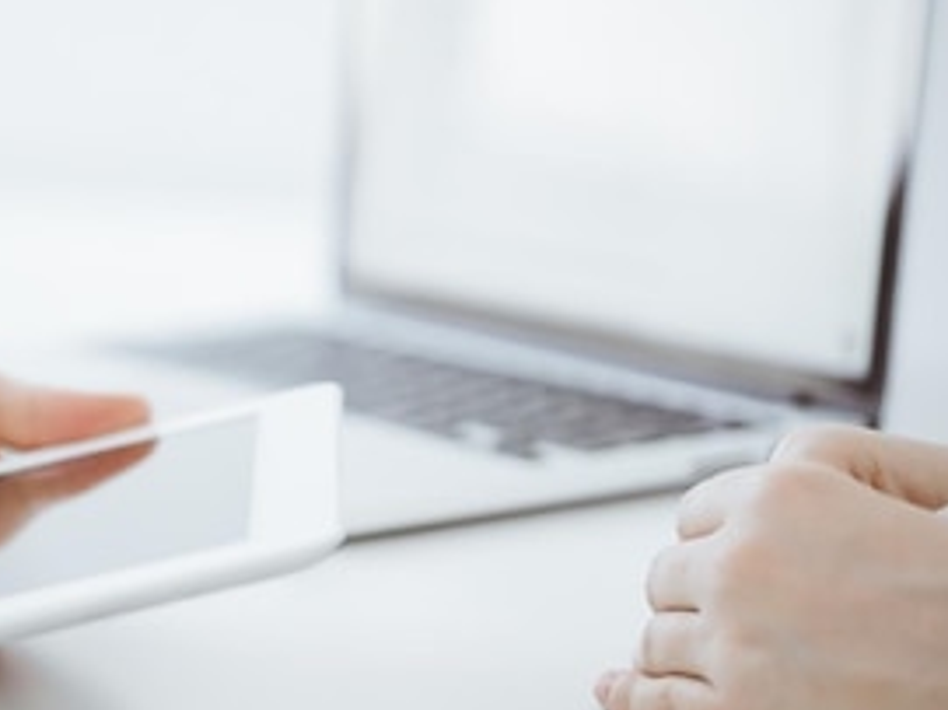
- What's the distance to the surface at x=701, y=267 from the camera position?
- around 105.8 centimetres
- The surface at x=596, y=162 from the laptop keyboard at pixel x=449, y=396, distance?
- around 11.5 centimetres
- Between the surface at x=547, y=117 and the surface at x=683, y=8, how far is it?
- around 7.8 centimetres
